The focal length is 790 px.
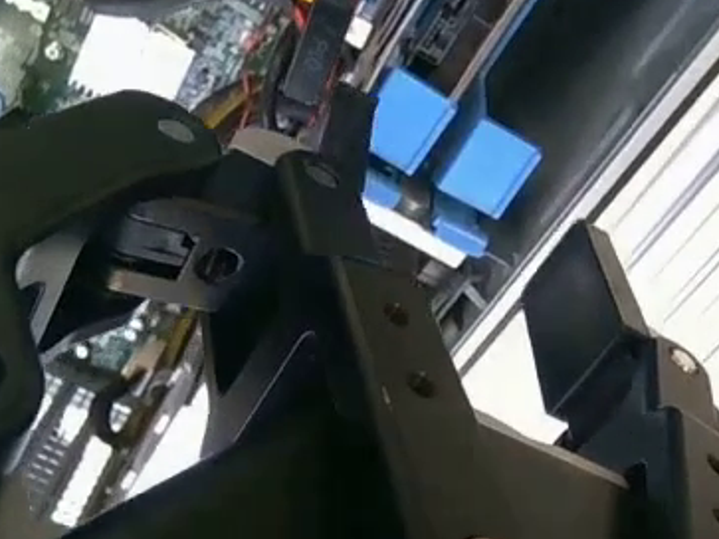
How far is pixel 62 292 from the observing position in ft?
0.346

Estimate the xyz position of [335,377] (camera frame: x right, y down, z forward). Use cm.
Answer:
(-0.2, 1.2, 8.7)

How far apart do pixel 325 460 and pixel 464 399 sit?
0.016 meters

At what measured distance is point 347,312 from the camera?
0.293 feet

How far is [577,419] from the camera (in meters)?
0.130

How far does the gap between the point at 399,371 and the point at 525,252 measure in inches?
6.48

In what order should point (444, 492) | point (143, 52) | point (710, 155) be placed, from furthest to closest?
point (710, 155) > point (143, 52) > point (444, 492)

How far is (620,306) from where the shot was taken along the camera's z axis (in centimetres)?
13.0

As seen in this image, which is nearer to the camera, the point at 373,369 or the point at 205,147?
the point at 373,369

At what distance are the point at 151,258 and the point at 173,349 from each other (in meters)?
0.328

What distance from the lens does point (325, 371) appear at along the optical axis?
9.1 centimetres

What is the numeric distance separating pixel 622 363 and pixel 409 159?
118 mm

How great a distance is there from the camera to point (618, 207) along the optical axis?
40.5 cm

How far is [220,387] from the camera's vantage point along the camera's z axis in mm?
117

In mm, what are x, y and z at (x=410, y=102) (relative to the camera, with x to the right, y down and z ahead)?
(15, -47, 218)

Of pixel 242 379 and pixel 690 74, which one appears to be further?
pixel 690 74

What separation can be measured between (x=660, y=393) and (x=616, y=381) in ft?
0.050

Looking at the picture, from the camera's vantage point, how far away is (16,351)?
73mm

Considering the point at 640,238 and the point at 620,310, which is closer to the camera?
the point at 620,310

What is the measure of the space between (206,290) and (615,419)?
0.064 m

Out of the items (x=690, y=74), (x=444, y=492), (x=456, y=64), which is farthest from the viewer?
(x=456, y=64)

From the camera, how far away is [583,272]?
0.143 m

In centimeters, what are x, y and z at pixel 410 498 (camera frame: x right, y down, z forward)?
(0.5, 2.0, 7.1)
